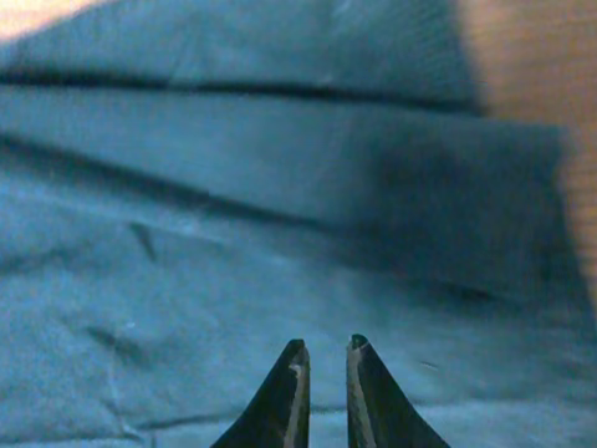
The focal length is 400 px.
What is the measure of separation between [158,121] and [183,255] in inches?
2.33

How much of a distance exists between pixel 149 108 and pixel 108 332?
3.87 inches

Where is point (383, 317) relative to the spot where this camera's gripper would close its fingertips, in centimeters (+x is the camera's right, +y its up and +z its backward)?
(2.6, -0.1, -5.7)

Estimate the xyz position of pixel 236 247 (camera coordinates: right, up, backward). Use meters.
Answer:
(-0.025, -0.009, -0.167)

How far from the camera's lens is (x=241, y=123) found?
6.65 inches

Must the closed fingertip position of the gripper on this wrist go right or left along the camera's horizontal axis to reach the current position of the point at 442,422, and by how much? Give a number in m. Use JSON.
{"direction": "right", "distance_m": 0.047}

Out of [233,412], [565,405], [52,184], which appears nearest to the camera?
[565,405]

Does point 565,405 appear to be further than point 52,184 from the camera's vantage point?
No

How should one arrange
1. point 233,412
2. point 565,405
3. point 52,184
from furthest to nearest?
point 52,184 > point 233,412 > point 565,405

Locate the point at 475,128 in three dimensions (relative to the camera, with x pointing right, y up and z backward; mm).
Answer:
(67, 36, -147)

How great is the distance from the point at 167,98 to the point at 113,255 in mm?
72

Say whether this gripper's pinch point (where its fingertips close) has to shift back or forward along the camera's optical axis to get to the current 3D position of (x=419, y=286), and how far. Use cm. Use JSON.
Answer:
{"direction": "forward", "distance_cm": 5.4}

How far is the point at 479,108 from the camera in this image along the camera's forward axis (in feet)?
0.481

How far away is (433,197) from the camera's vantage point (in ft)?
0.490

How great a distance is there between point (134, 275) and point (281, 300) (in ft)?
0.216

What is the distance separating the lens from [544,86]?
142 mm

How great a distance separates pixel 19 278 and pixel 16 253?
11 mm

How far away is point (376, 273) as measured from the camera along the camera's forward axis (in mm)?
153

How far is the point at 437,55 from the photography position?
15.1 centimetres

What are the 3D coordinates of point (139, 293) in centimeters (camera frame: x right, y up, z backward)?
(-6.7, -2.9, -17.6)

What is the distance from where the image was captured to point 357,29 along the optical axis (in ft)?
0.523

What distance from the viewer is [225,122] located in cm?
17.1

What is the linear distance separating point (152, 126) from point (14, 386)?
0.133 meters

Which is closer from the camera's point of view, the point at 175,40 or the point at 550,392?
the point at 550,392

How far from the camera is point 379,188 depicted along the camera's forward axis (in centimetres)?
15.4

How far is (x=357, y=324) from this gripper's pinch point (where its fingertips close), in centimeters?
6.1

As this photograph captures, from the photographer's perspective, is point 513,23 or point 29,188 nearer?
point 513,23
